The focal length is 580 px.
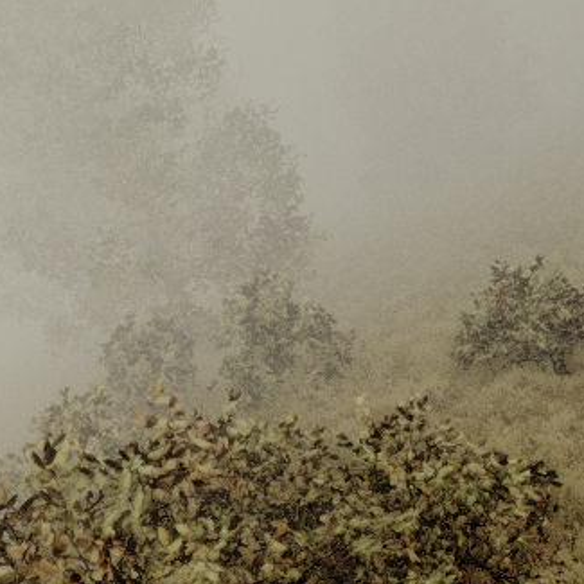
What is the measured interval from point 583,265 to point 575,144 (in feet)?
89.5

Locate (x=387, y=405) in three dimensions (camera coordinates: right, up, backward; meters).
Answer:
(1.72, -2.20, -11.09)

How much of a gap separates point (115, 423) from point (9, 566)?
742 centimetres

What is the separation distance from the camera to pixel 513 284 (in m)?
10.4

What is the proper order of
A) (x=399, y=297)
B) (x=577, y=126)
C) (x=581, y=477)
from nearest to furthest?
(x=581, y=477) → (x=399, y=297) → (x=577, y=126)

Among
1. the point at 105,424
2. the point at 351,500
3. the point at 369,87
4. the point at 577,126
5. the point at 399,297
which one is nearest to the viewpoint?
the point at 351,500

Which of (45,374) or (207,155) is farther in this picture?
(45,374)

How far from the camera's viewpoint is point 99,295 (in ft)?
89.6

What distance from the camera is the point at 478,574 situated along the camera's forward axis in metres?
6.24

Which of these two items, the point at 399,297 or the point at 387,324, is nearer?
the point at 387,324

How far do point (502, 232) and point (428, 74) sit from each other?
29.7 m

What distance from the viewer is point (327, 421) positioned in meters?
10.9

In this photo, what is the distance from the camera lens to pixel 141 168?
58.7 feet

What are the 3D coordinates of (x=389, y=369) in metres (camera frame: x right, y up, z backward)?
(2.13, -1.87, -13.65)

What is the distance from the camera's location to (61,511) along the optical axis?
467cm

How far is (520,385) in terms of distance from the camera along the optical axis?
10.5m

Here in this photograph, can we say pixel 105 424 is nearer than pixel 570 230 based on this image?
Yes

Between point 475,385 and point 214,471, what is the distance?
7.69 metres

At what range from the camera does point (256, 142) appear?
21.7 metres
